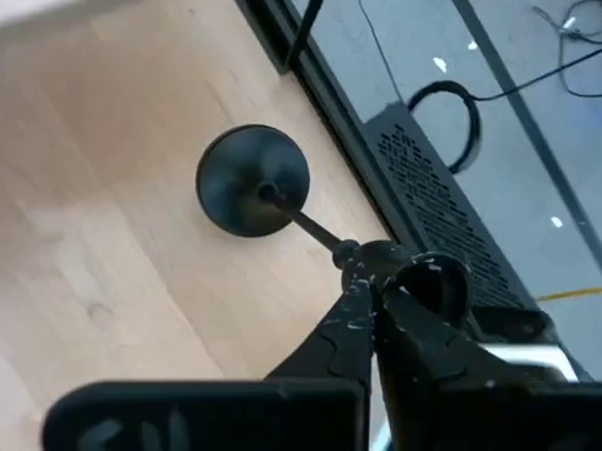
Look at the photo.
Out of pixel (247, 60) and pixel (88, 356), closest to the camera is pixel (88, 356).
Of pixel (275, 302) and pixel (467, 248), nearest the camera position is pixel (275, 302).
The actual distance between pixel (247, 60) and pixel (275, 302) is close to 18.0 cm.
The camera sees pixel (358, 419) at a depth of 3.6 cm.
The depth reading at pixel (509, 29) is 149.1 cm.
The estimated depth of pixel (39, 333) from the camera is 25.1 cm.
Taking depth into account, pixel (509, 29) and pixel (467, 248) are 124.7 cm apart.
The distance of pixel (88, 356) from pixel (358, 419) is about 26.5 cm.
